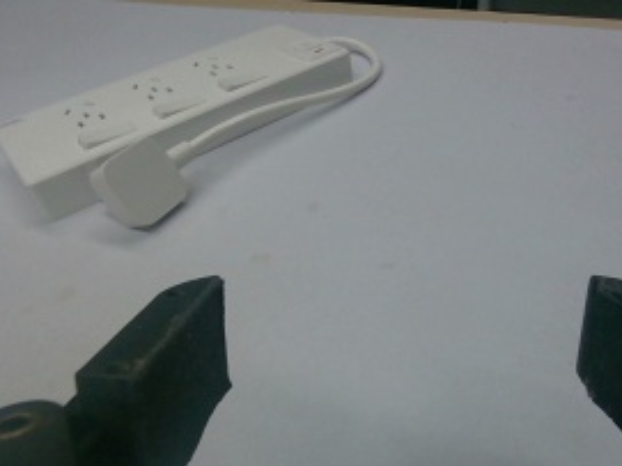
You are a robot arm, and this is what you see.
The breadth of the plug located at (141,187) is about 3.9cm.
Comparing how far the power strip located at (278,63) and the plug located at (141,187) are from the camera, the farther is the power strip.
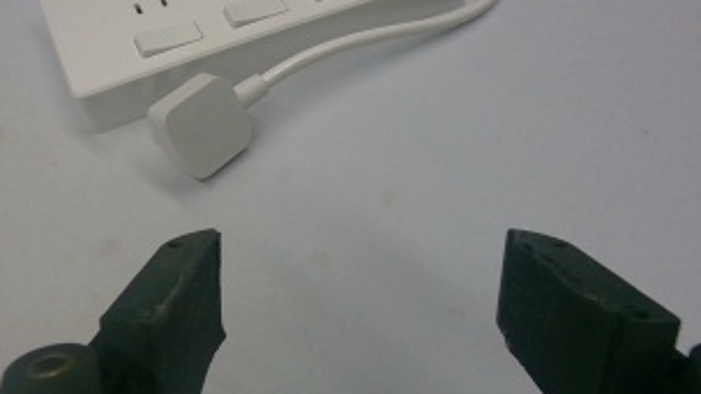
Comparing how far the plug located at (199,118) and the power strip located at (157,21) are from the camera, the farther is the power strip.
